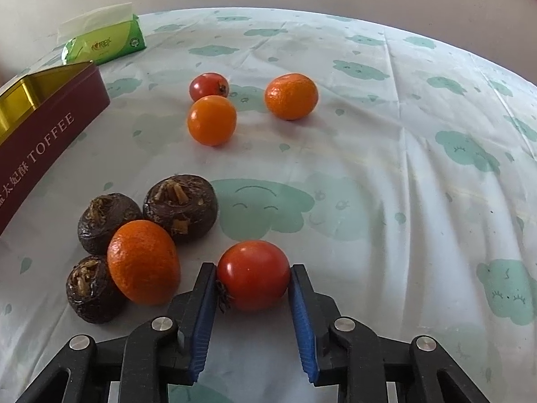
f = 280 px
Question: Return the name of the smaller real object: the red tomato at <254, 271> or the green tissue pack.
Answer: The red tomato

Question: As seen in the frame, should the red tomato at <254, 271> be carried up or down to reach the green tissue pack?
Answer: Up

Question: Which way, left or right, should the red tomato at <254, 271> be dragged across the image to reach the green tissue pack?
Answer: Left

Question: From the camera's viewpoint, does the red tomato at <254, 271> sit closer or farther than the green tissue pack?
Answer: Closer

